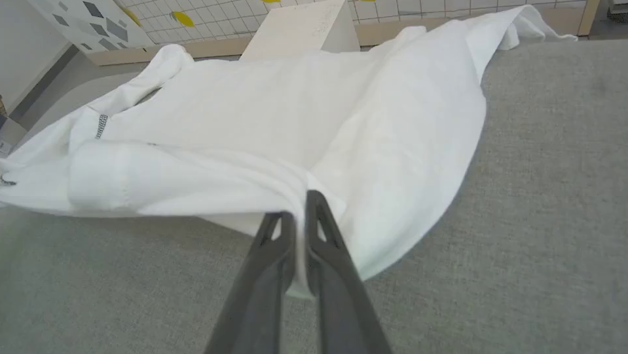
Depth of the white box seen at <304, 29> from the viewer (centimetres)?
75.2 centimetres.
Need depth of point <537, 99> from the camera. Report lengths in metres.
0.207 metres.
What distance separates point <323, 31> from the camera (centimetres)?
72.1 centimetres.
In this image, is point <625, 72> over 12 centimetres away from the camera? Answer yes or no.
Yes.
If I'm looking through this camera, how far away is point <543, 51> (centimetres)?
23.1 centimetres.
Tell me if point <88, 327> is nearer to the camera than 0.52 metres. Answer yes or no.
Yes.
